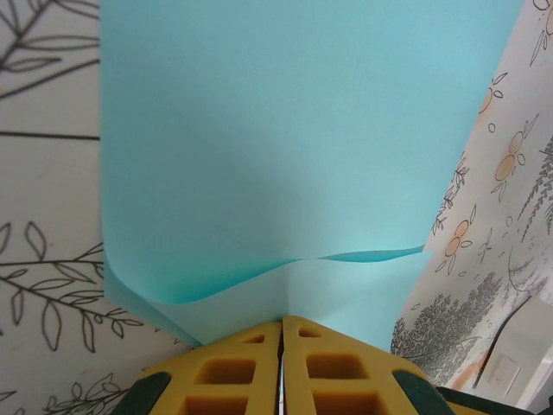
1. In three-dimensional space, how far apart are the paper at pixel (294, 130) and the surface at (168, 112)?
The vector from the paper at pixel (294, 130) to the surface at (168, 112) has a length of 2.6 cm.
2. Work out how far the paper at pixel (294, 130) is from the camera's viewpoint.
The range from the camera to the paper at pixel (294, 130) is 6.9 cm.
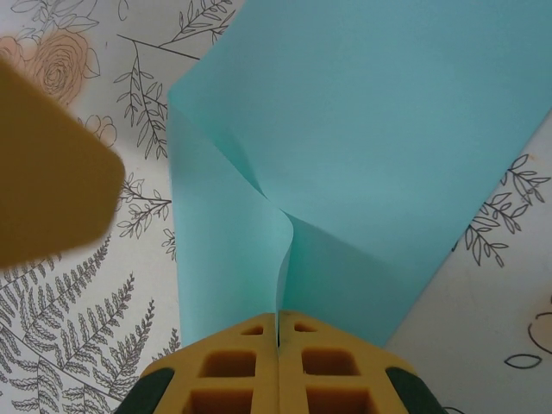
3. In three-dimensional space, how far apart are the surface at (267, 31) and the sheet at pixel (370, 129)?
The vector from the surface at (267, 31) to the sheet at pixel (370, 129) has a length of 5.0 cm.
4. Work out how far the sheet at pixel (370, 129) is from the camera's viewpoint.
The range from the camera to the sheet at pixel (370, 129) is 9.5 cm.
